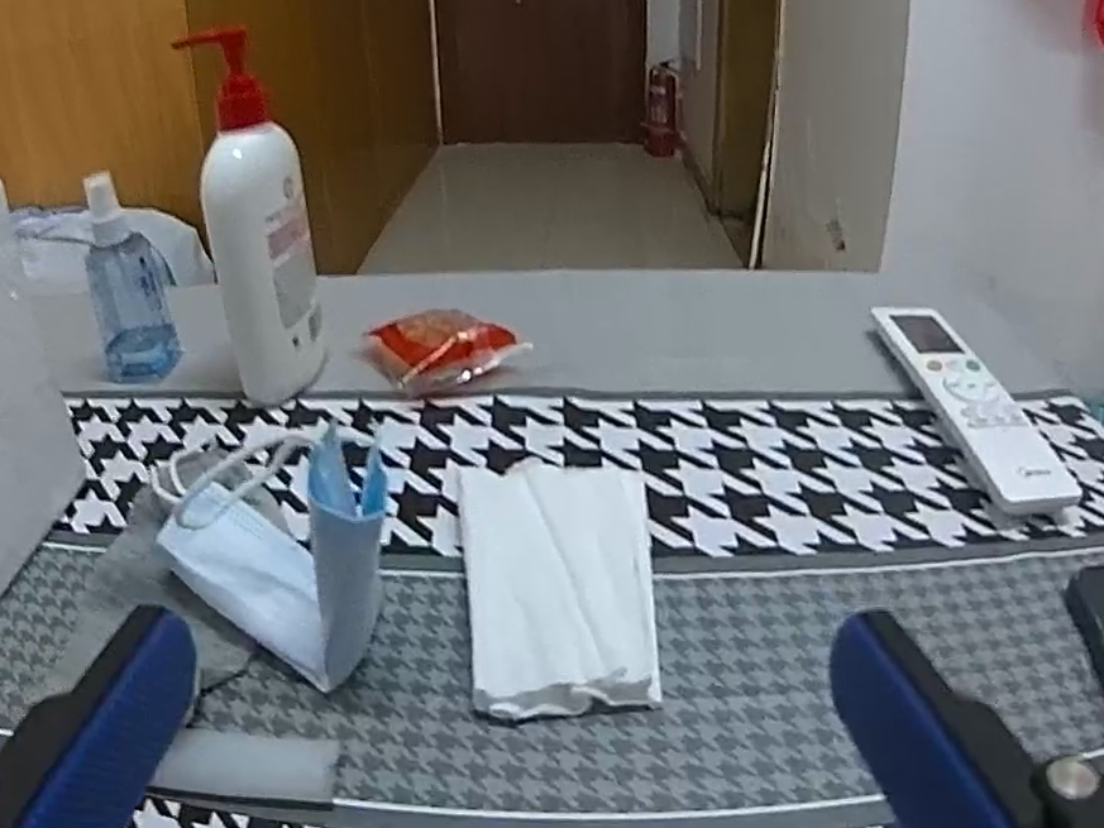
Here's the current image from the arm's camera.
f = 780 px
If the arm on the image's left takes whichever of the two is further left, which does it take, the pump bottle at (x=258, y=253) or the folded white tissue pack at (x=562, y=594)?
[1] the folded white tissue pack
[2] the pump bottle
[2] the pump bottle
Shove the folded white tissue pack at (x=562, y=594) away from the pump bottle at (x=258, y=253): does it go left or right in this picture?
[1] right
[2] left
[1] right
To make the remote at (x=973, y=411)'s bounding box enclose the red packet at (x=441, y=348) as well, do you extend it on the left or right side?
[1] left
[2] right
[1] left
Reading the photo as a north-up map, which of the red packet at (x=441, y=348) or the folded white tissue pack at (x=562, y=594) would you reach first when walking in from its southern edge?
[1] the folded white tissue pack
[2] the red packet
[1] the folded white tissue pack
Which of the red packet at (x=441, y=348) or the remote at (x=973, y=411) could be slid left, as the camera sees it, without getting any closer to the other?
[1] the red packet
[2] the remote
[1] the red packet
